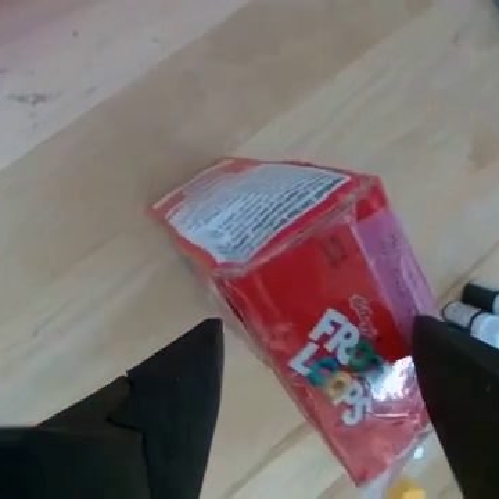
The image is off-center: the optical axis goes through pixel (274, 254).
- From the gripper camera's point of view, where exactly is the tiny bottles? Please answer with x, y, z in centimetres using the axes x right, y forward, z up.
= (12.2, 24.7, -2.9)
